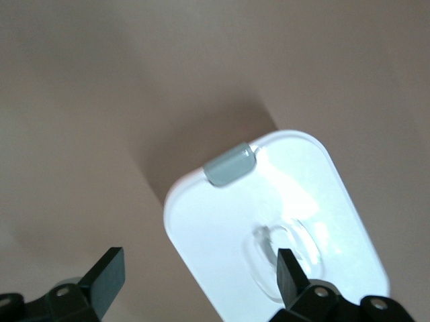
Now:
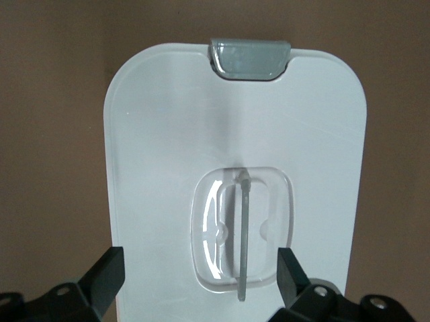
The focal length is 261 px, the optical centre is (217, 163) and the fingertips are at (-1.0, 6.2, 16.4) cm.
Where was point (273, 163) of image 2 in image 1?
[279, 214]
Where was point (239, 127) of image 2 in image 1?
[247, 206]
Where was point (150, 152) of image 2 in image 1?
[204, 245]
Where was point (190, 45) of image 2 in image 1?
[194, 176]
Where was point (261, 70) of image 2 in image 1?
[242, 169]
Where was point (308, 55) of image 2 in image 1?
[265, 143]
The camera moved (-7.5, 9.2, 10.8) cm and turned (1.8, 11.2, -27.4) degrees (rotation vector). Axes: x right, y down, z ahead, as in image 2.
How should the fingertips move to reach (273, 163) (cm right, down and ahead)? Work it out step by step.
In image 1: (279, 214)
Lens distortion: small
Corrected for the turn = (279, 214) rotated by (-1.8, -11.2, 27.4) degrees = (197, 232)
Shift in x = 197 - 273 = -76 px
Pixels from centre = 197 - 217 = -20 px
Depth = (focal length * move right - pixels from centre * move ahead) / shift = (261 * (-7.5) - (-20) * 10.8) / (-76) = (-1957.5 - (-216)) / (-76) = -1741.5 / (-76) = 22.9 cm
Right of the camera = (x - centre x) * depth / focal length = (273 - 217) * 22.9 / 261 = 4.9 cm
Down from the camera = (y - centre y) * depth / focal length = (163 - 163) * 22.9 / 261 = 0.0 cm
From the fingertips = (right, down, depth) - fingertips = (4.9, 0.0, 22.9) - (-1.0, 6.2, 16.4) = (5.9, -6.2, 6.5) cm
Between the fingers? no
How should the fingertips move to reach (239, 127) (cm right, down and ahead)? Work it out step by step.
In image 1: (247, 206)
Lens distortion: small
Corrected for the turn = (247, 206) rotated by (-1.8, -11.2, 27.4) degrees = (172, 211)
Shift in y = 211 - 127 = 84 px
Pixels from centre = 211 - 163 = 48 px
Depth = (focal length * move down - pixels from centre * move ahead) / shift = (261 * 9.2 - 48 * 10.8) / 84 = (2401.2 - 518.4) / 84 = 1882.8 / 84 = 22.4 cm
Right of the camera = (x - centre x) * depth / focal length = (239 - 217) * 22.4 / 261 = 1.9 cm
Down from the camera = (y - centre y) * depth / focal length = (127 - 163) * 22.4 / 261 = -3.1 cm
From the fingertips = (right, down, depth) - fingertips = (1.9, -3.1, 22.4) - (-1.0, 6.2, 16.4) = (2.9, -9.3, 6.0) cm
Between the fingers? no
